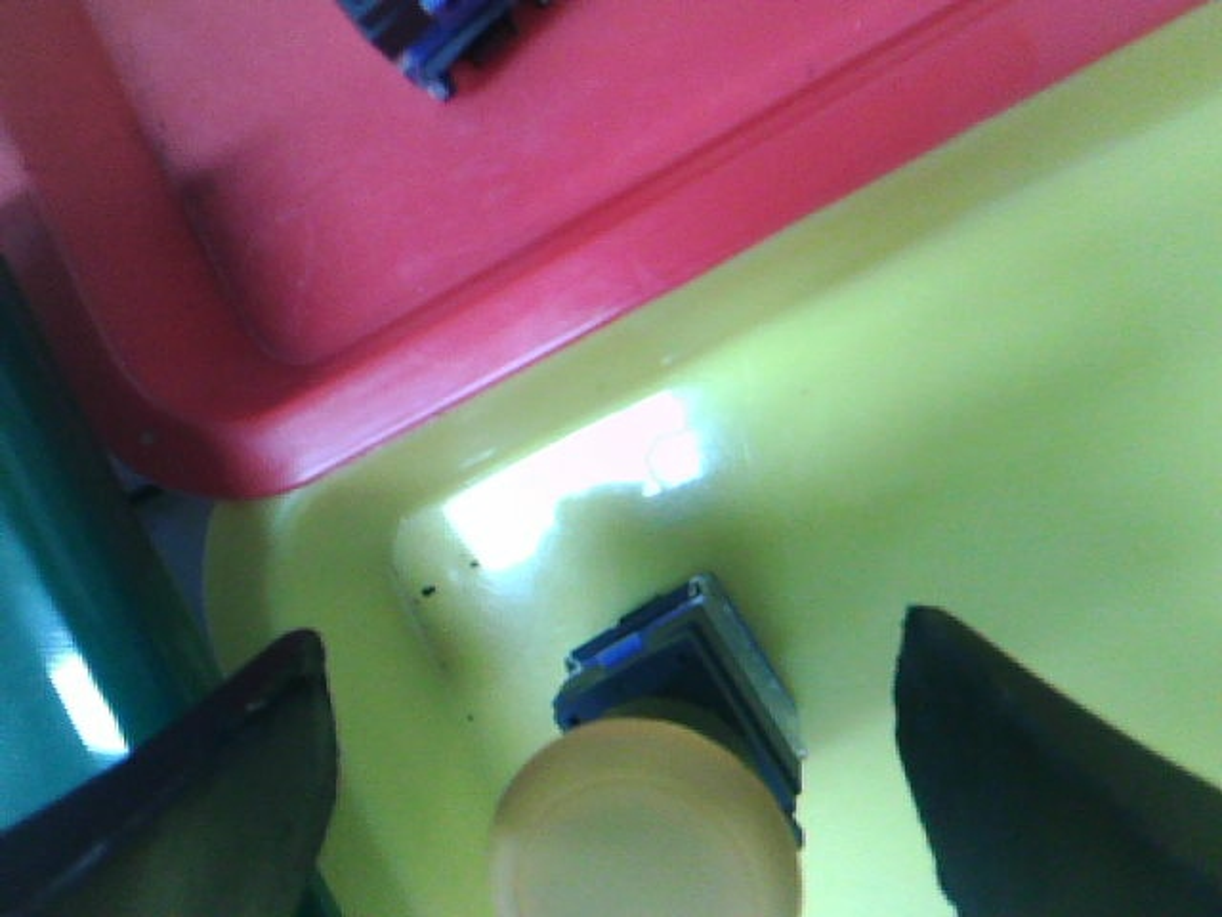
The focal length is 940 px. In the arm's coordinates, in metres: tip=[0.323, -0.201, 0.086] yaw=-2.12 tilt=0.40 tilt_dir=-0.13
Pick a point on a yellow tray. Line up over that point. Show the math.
Yellow tray: at (944, 396)
Spot straight below the gripper: (629, 694)
Offset right in the image ≈ 0.049 m
Offset up in the image ≈ 0.038 m
Image right, in the arm's axes = (cos(yaw), sin(yaw)) = (cos(-2.12), sin(-2.12)) = (-0.522, -0.853)
Image up, in the arm's axes = (-sin(yaw), cos(yaw)) = (0.853, -0.522)
Move = offset right × image right + offset up × image up = 0.049 × (-0.522, -0.853) + 0.038 × (0.853, -0.522) = (0.007, -0.062) m
Goal = tip + move = (0.323, -0.201) + (0.007, -0.062) = (0.330, -0.263) m
Length of the move = √(0.007² + (-0.062)²) = 0.062 m
Lined up to begin with (within 0.02 m)? 0.062 ≥ 0.02, so no
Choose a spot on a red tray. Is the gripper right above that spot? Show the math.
Red tray: at (277, 253)
Spot straight below the gripper: (629, 694)
Offset right in the image ≈ -0.081 m
Offset up in the image ≈ 0.071 m
Image right, in the arm's axes = (cos(yaw), sin(yaw)) = (cos(-2.12), sin(-2.12)) = (-0.522, -0.853)
Image up, in the arm's axes = (-sin(yaw), cos(yaw)) = (0.853, -0.522)
Move = offset right × image right + offset up × image up = -0.081 × (-0.522, -0.853) + 0.071 × (0.853, -0.522) = (0.103, 0.032) m
Goal = tip + move = (0.323, -0.201) + (0.103, 0.032) = (0.426, -0.169) m
Length of the move = √(0.103² + 0.032²) = 0.108 m
Lined up (within 0.02 m)? 0.108 ≥ 0.02, so no
